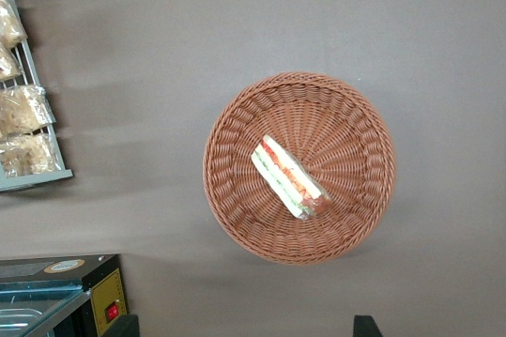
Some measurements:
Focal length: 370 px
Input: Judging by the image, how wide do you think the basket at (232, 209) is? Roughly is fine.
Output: 29 cm
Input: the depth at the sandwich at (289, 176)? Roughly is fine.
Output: 51 cm
